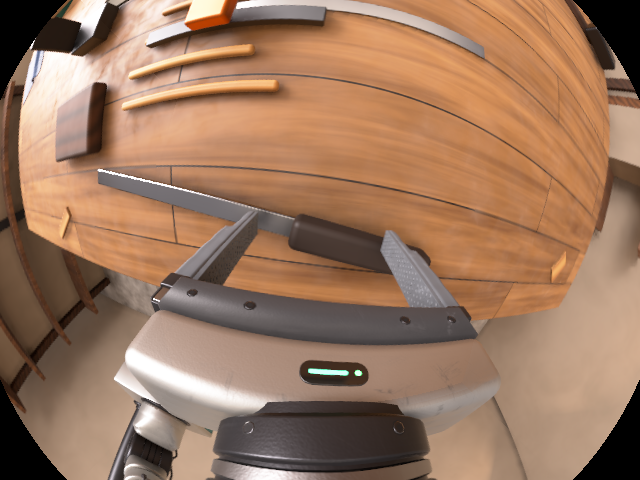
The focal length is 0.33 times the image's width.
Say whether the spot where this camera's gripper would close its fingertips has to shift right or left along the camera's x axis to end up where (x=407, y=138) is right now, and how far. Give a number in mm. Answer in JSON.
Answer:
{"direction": "right", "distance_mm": 95}

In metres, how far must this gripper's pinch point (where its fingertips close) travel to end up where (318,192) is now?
0.048

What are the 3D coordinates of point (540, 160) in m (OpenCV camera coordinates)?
(0.365, -0.132, 0.191)

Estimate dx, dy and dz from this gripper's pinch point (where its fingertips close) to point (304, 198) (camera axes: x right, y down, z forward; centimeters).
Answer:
(-1.9, -3.8, 2.2)

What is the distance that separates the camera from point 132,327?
3.934ft

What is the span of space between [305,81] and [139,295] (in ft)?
6.558

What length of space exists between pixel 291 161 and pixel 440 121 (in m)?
0.180

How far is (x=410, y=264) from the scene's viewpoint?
145mm

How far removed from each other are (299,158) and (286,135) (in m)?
0.029

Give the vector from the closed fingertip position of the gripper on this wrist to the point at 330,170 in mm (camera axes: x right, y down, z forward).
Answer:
(10, -67, 9)

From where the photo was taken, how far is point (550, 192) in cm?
21.0

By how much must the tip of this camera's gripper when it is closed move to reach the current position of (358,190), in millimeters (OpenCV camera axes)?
(41, -47, 18)

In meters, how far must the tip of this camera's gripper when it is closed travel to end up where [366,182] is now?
0.076

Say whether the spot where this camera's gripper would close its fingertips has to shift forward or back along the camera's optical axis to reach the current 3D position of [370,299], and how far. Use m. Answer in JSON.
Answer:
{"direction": "forward", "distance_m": 0.080}

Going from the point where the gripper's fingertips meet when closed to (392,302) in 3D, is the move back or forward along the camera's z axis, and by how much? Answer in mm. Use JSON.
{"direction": "forward", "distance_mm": 84}

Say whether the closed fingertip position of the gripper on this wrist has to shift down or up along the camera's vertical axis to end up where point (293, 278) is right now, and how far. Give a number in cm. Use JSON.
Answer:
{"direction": "down", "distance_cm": 5.9}

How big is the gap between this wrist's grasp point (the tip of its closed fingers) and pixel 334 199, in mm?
46

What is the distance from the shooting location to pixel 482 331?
1419mm

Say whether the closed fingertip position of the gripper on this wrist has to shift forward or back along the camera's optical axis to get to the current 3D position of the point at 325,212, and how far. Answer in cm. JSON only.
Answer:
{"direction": "forward", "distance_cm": 2.9}

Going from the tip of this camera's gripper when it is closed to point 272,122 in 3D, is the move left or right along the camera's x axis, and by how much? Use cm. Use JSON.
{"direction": "left", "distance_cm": 5.2}
